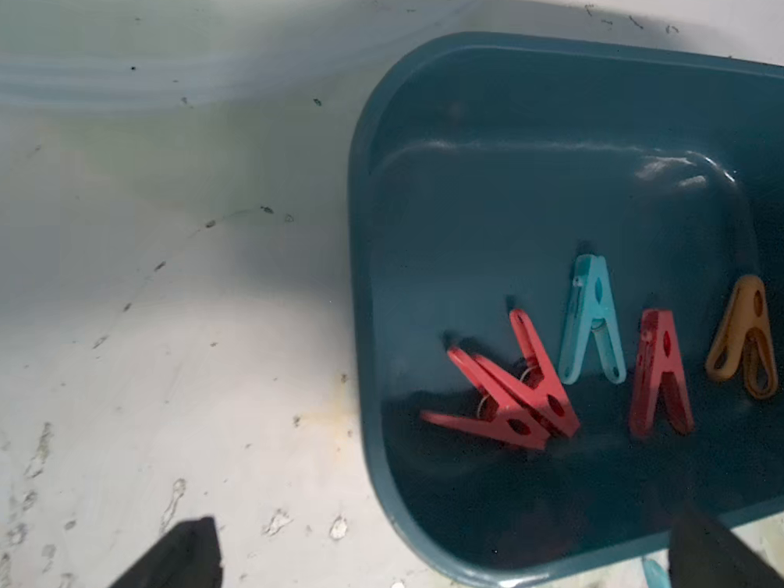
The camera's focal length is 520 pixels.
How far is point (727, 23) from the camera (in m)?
0.316
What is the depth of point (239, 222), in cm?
20.5
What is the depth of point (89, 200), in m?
0.188
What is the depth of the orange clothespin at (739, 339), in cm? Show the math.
Real span ≈ 3.0 cm
Endpoints: (712, 343), (769, 335)
Span in the image = √((769 - 712)² + (343 - 335)²) = 58 px
Distance from the camera = focal length · real span / span in the image = 520 · 3.0 / 58 = 26.9 cm
